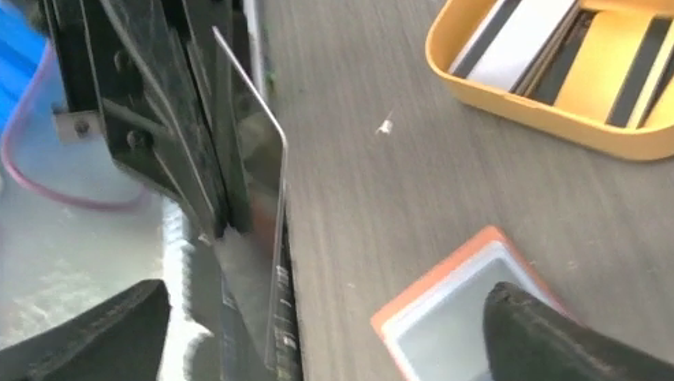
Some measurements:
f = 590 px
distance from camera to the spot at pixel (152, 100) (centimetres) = 20.3
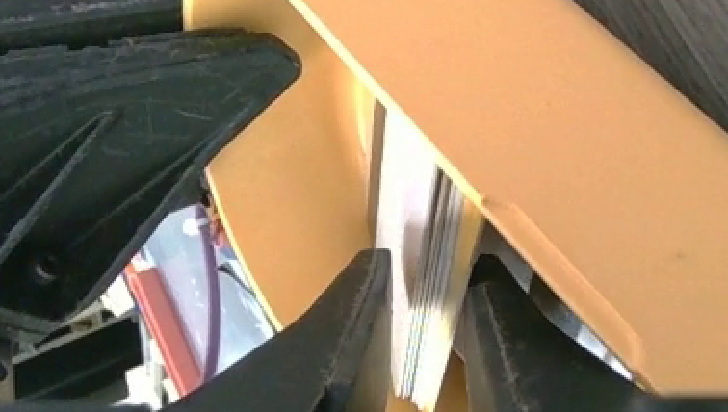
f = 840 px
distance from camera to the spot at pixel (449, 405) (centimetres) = 18.4
